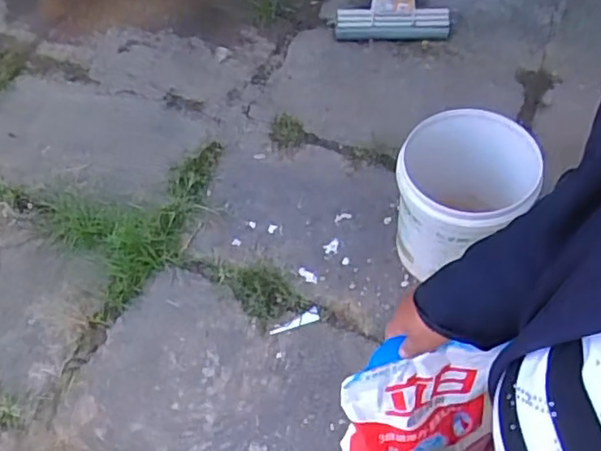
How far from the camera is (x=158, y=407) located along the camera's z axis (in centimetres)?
146.3

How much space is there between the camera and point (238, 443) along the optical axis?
140.4cm

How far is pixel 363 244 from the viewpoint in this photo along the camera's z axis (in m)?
1.676

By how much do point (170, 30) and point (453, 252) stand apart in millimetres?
1317

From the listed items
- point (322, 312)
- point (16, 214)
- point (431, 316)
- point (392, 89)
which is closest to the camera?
point (431, 316)

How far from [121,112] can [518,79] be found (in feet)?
4.157

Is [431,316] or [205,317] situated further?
[205,317]

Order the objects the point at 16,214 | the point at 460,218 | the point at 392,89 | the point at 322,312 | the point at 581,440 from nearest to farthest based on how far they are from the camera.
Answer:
the point at 581,440 → the point at 460,218 → the point at 322,312 → the point at 16,214 → the point at 392,89

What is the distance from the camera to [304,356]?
149.4 cm

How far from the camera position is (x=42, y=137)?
190.9 centimetres

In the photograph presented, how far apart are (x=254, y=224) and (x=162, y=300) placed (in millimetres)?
324

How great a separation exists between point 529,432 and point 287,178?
59.44 inches

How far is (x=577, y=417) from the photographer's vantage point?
294 mm

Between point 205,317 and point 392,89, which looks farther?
point 392,89

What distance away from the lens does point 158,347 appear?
154.3 cm

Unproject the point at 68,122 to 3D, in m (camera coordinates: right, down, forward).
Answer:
(-0.725, -0.321, 1.938)

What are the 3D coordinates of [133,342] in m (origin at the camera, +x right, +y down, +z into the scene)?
(-0.419, 0.294, 1.554)

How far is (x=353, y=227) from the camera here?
5.585 feet

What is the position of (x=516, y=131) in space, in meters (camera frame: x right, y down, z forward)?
(0.468, -0.206, 1.346)

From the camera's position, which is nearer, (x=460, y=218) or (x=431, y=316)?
(x=431, y=316)

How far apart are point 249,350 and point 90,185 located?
2.306 ft

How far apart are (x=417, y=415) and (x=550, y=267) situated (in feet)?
1.900

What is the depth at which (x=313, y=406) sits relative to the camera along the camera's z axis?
4.681 feet
